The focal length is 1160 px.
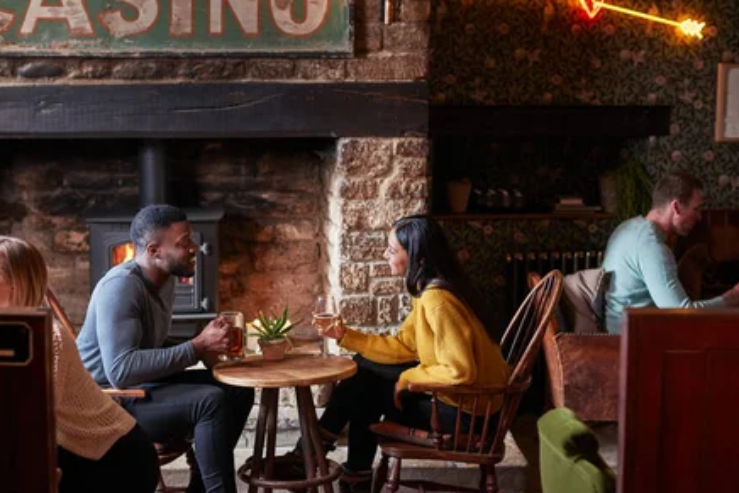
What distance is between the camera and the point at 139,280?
3.94 metres

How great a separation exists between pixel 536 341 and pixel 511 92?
2.71m

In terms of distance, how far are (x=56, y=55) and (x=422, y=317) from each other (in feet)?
6.92

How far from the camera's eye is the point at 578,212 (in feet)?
21.1

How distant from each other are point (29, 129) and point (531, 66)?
2.76 metres

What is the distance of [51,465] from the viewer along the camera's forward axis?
8.40ft

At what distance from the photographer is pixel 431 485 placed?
428 centimetres

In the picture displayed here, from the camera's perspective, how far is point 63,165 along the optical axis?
19.1 ft

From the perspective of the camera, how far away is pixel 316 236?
597 cm

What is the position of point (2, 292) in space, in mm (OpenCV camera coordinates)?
(-997, 124, 3143)

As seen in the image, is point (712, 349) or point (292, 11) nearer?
point (712, 349)

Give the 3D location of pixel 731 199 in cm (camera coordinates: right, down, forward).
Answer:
(203, -27, 656)

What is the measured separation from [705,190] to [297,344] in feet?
8.31

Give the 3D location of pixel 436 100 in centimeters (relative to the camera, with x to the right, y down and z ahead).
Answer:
(36, -79, 633)

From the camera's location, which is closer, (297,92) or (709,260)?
(297,92)

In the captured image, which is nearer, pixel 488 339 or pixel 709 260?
pixel 488 339

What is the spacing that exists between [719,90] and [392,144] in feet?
7.41

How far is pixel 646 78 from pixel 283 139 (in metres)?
2.08

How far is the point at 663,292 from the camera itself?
4.79 m

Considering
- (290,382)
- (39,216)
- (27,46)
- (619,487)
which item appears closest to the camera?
(619,487)

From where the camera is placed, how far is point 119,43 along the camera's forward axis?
501 cm

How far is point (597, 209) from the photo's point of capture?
6.49m

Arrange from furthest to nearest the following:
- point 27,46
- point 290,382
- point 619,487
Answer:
point 27,46
point 290,382
point 619,487
